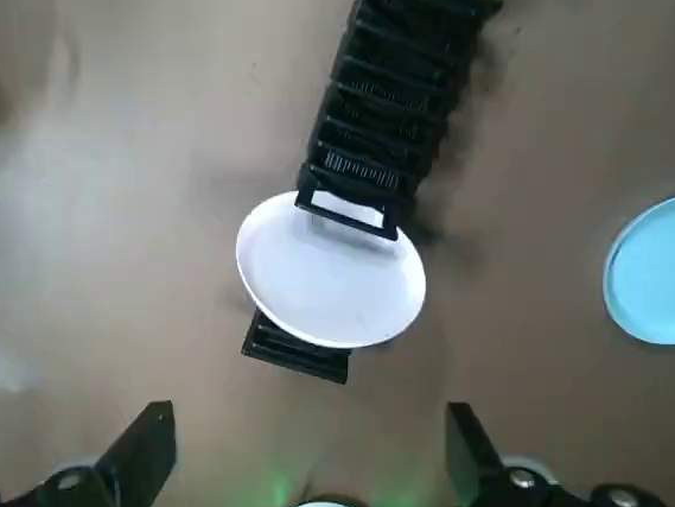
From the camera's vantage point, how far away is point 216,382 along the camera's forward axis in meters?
0.60

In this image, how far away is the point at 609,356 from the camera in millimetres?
569

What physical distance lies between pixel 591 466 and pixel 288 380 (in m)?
0.43

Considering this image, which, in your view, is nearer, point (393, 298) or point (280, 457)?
point (393, 298)

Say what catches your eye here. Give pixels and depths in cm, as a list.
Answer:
- dish rack (390,88): 43.3 cm
- white plate (330,273): 45.3 cm
- blue plate (667,271): 52.4 cm

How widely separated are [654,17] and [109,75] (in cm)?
54.4

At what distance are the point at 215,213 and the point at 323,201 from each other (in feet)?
0.43

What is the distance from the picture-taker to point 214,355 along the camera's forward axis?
584 mm

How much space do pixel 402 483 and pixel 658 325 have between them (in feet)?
1.28

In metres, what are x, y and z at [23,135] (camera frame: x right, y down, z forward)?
(-0.341, -0.127, 0.492)

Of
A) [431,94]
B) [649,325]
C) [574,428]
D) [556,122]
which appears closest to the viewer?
[431,94]

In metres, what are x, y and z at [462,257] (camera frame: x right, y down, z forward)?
(0.143, 0.004, 0.529)

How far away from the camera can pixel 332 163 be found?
459 millimetres

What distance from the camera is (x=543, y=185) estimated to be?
497 mm

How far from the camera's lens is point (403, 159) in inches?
17.97

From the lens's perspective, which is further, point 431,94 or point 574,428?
point 574,428

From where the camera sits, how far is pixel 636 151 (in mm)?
481

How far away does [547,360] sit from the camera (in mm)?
574
